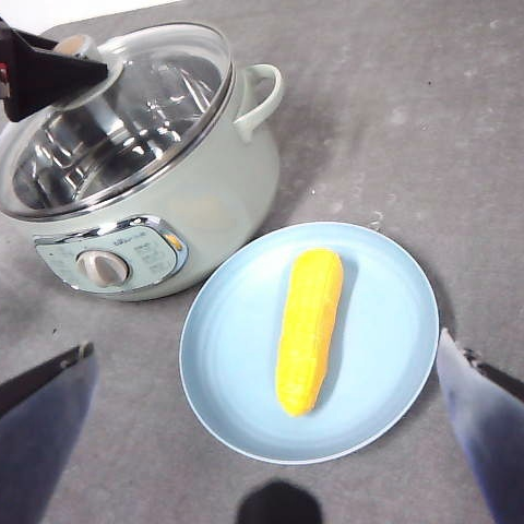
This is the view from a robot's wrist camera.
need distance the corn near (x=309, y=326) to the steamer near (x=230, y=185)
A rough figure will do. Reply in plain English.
That's roughly 13 cm.
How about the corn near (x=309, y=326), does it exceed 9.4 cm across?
No
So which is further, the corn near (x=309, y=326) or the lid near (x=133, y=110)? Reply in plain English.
The farther one is the lid.
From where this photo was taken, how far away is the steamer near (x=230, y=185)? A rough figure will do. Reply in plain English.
Estimated at 40 cm.
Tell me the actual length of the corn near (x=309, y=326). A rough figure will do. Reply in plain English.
Maybe 13 cm.
